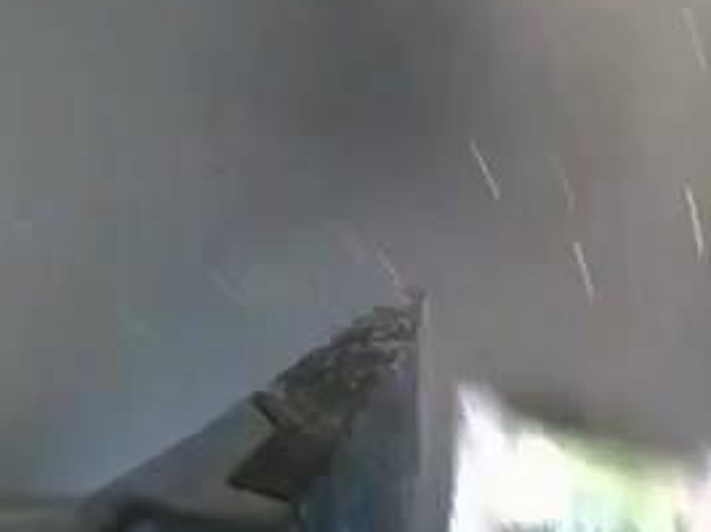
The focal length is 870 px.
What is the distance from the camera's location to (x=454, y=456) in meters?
0.229

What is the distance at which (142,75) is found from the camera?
209mm

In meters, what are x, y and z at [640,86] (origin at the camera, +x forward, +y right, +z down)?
(0.199, 0.069, -0.043)

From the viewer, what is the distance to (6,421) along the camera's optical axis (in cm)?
23.6

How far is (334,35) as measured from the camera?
0.202 meters

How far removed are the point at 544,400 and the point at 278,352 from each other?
0.069 metres

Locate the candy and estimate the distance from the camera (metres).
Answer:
(579, 493), 0.229 metres

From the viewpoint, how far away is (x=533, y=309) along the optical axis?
0.217 meters

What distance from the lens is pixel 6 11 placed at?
0.681ft

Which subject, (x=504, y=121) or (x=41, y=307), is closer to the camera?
(x=504, y=121)

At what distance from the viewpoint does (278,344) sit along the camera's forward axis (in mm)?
225

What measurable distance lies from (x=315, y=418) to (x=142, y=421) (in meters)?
0.172

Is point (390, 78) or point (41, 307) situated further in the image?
point (41, 307)

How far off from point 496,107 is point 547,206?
28mm

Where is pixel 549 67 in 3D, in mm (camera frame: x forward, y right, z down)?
(200, 47, -47)

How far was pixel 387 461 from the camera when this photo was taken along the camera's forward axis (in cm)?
8.0
